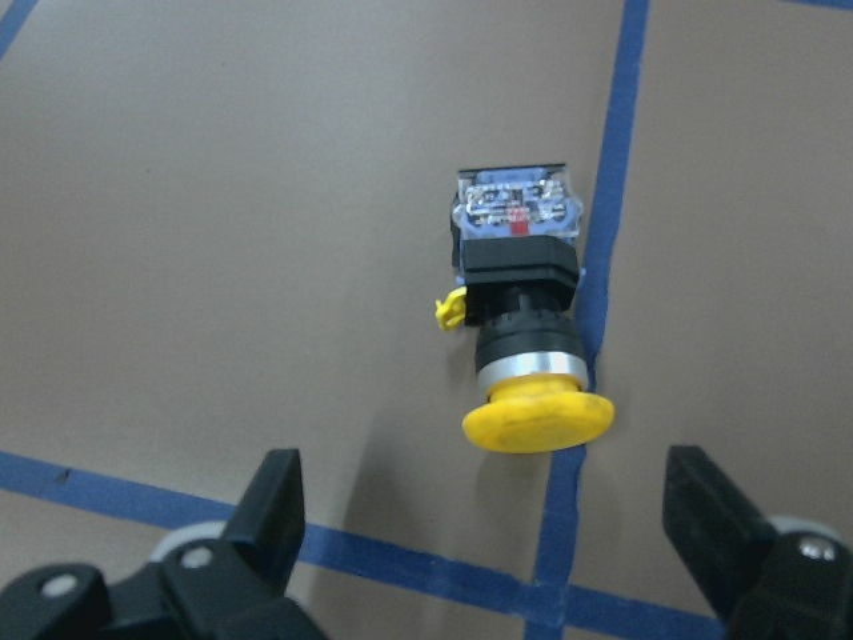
Please give the horizontal and the vertical move that line up the jaws with the yellow cap near column 540, row 412.

Right 0.013 metres / up 0.018 metres

